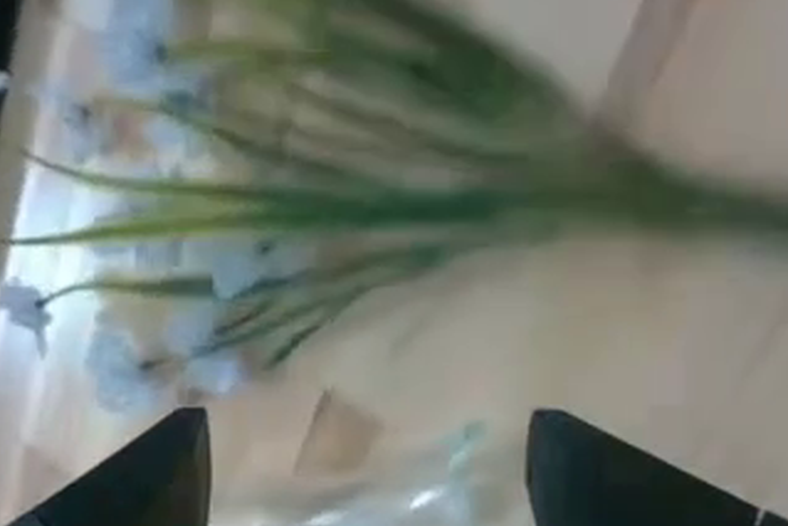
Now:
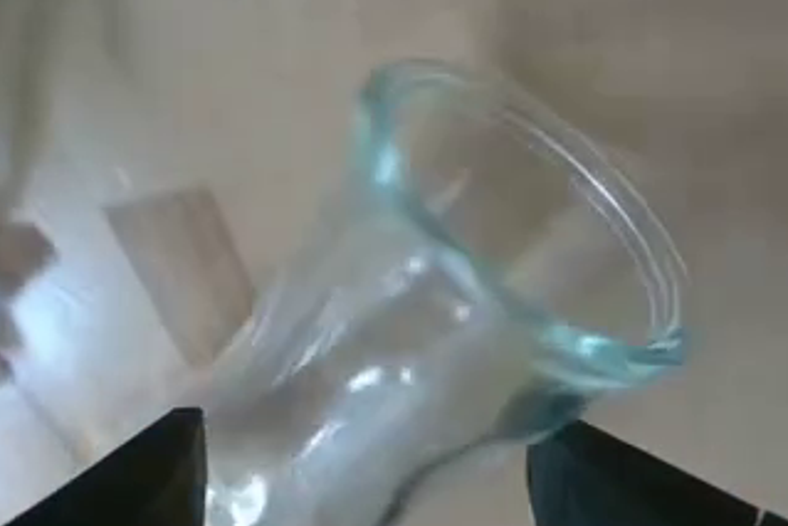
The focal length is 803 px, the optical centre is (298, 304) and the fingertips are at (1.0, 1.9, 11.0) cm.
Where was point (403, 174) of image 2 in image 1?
[464, 461]
